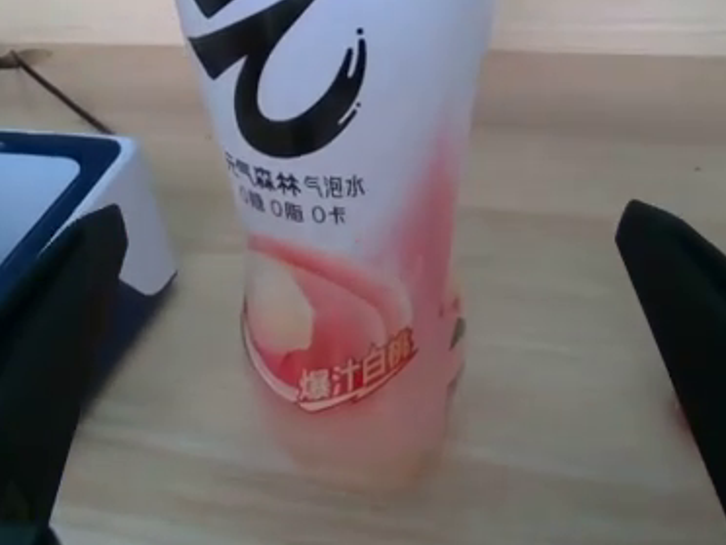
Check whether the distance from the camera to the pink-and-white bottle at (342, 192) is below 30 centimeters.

yes

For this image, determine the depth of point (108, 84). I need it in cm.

approximately 46.9 centimeters

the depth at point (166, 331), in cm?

approximately 25.8 centimeters

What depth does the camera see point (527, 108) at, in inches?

approximately 15.7 inches

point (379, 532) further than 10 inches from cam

no

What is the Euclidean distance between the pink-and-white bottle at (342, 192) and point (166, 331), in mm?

approximately 155 millimeters

